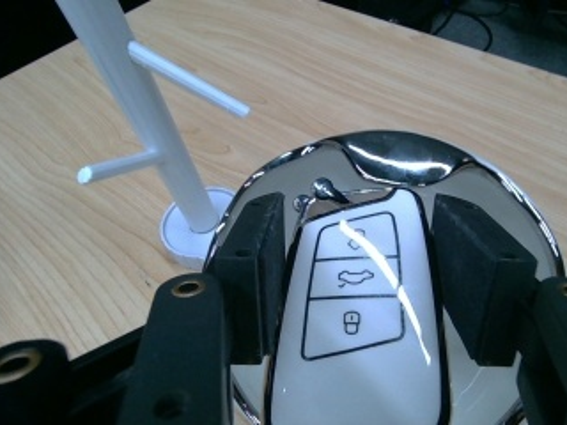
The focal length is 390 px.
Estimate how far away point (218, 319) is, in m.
0.06
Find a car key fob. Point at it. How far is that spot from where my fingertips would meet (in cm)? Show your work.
Where the fingertips would meet: at (357, 241), depth ≈ 11.2 cm
Car key fob: at (357, 363), depth ≈ 8.3 cm
Forward = object depth − fingertip depth = 8.3 − 11.2 = -2.9 cm
Right of the fingertips ≈ -0.2 cm
Down from the fingertips ≈ 2.4 cm
Total distance = √(forward² + right² + down²) = √((-2.9)² + (-0.2)² + 2.4²) = 3.8 cm
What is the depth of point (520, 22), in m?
1.59
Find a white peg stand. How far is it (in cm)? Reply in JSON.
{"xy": [185, 243], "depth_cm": 24.8}
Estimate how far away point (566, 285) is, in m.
0.07
